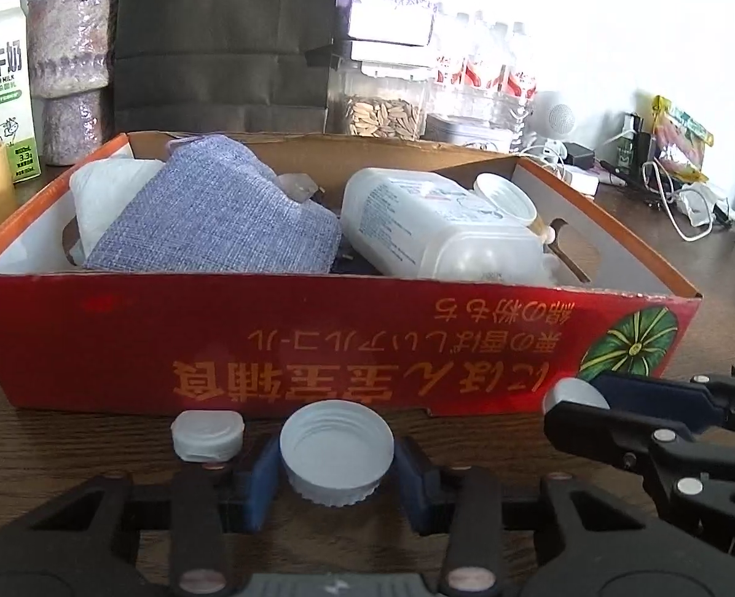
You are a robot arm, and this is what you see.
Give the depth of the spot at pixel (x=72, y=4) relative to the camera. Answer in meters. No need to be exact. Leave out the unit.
0.36
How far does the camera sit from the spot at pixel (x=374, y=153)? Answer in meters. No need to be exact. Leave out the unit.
0.35
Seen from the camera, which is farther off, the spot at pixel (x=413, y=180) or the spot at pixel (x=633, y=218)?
spot at pixel (x=633, y=218)
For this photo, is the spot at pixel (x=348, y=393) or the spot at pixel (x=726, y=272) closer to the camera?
spot at pixel (x=348, y=393)
